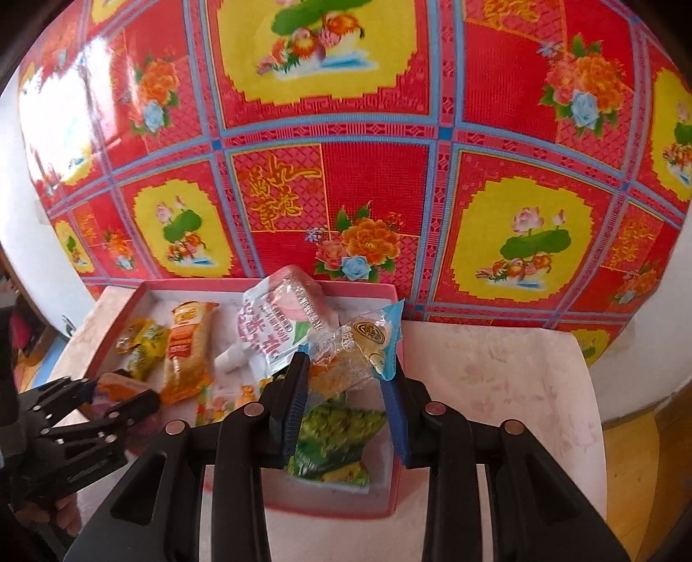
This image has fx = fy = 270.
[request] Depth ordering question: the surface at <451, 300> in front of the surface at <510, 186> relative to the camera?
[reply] nope
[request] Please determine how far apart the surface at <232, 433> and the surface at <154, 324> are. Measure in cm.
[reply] 21.5 cm
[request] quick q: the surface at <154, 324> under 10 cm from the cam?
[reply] nope
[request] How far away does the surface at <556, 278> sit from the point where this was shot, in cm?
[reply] 16.9 cm
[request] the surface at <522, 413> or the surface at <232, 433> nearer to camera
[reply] the surface at <232, 433>
